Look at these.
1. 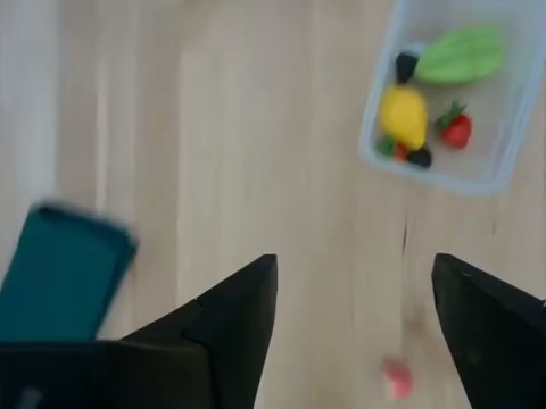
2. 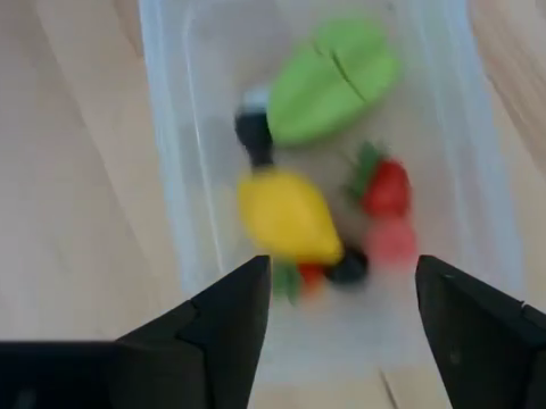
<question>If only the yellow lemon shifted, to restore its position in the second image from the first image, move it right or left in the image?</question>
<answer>left</answer>
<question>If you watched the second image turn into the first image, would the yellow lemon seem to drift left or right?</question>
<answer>right</answer>
